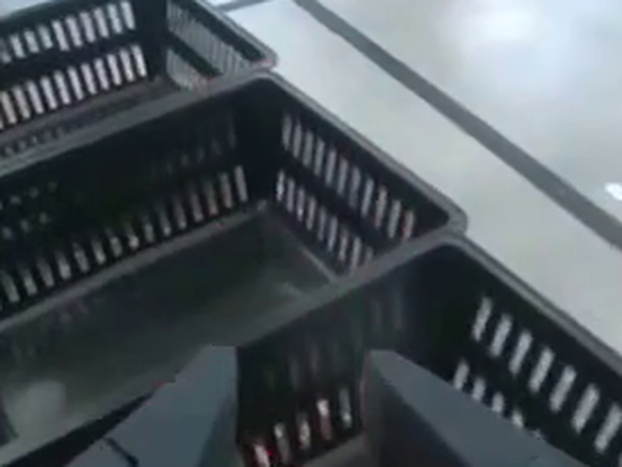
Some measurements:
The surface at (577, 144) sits 2.000 m from the camera.
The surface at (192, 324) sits 0.262 m from the camera.
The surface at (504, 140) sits 2.011 m from the camera.
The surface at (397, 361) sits 0.101 m from the camera.
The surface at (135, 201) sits 0.273 m from the camera.
